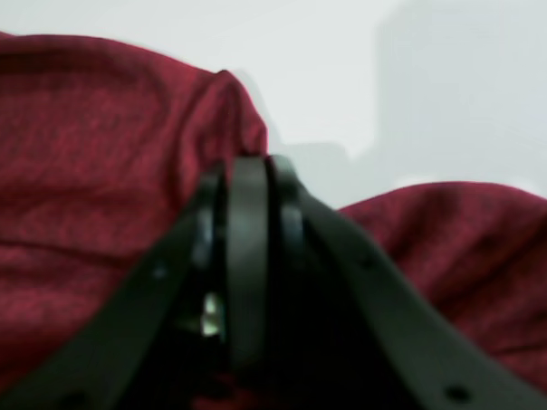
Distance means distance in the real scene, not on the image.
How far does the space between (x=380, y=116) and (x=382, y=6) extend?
0.102 feet

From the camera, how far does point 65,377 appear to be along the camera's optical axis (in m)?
0.060

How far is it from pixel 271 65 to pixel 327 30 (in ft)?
0.063

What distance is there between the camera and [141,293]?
75 millimetres

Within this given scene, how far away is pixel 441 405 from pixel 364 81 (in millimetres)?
108

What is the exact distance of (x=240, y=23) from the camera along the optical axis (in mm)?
147

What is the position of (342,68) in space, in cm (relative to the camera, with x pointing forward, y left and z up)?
(14.6, -2.0, 4.0)

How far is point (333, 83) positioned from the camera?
0.482ft

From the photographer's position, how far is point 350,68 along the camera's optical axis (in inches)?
5.76

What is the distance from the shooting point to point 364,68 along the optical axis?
0.479ft

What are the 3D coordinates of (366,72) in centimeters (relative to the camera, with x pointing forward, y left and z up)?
(14.6, -2.7, 3.9)

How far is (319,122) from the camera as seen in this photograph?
0.148 m

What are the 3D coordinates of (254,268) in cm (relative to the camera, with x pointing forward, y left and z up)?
(9.3, 0.4, -1.2)

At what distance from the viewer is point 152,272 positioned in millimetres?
80

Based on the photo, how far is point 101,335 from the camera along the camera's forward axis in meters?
0.067
